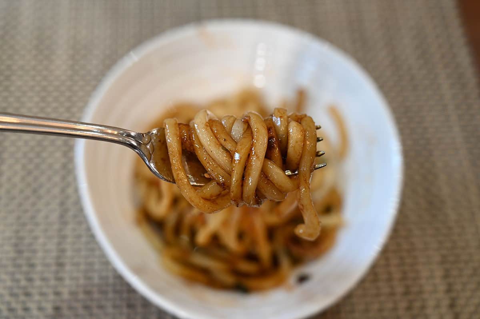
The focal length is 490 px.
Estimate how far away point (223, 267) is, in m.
0.25
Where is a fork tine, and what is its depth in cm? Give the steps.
Pixel: (297, 172)
Opposite edges: (285, 174), (326, 164)
Size in pixels = √((326 - 285)² + (174 - 164)²) = 42 px
True size ≈ 1.6 cm
Depth = focal length · true size / size in pixels = 490 · 1.6 / 42 = 18.7 cm
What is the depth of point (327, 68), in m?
0.26
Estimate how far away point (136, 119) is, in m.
0.26
